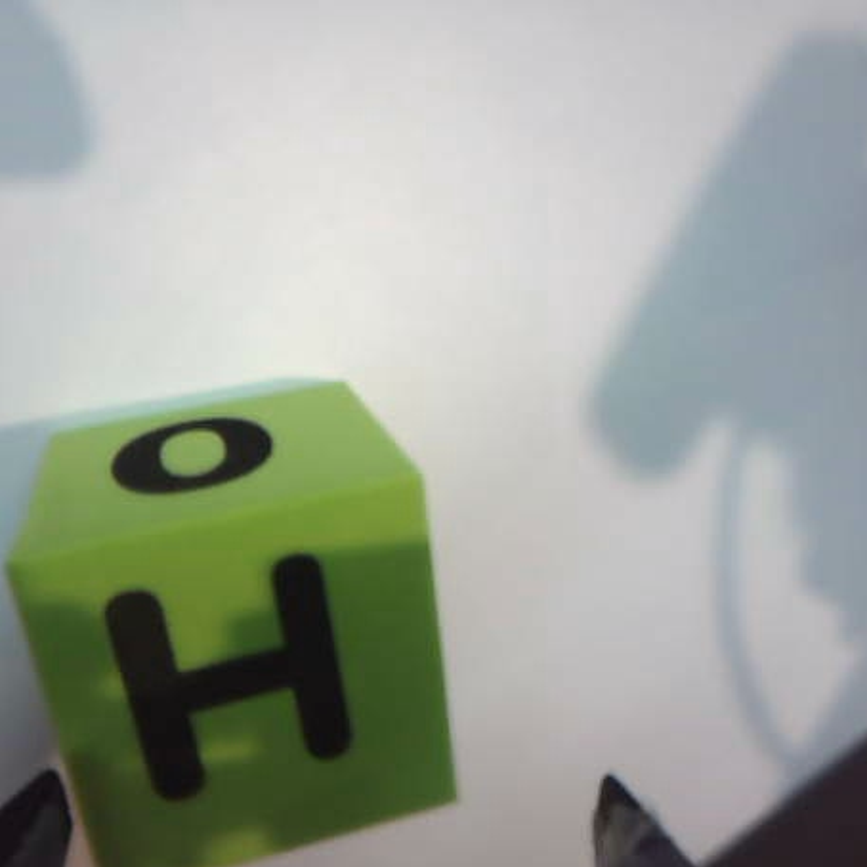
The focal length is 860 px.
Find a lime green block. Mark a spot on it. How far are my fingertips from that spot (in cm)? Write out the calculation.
Where the fingertips would meet: pixel (326, 808), depth ≈ 9.5 cm
Lime green block: pixel (193, 549), depth ≈ 10.5 cm
Forward = object depth - fingertip depth = 10.5 - 9.5 = 1.0 cm
Right of the fingertips ≈ -1.7 cm
Down from the fingertips ≈ -2.7 cm
Straight-line distance = sqrt(forward^2 + right^2 + down^2) = sqrt(1.0^2 + (-1.7)^2 + (-2.7)^2) = 3.3 cm
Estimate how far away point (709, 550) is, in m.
0.189
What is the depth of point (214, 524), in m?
0.105
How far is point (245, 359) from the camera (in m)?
0.149
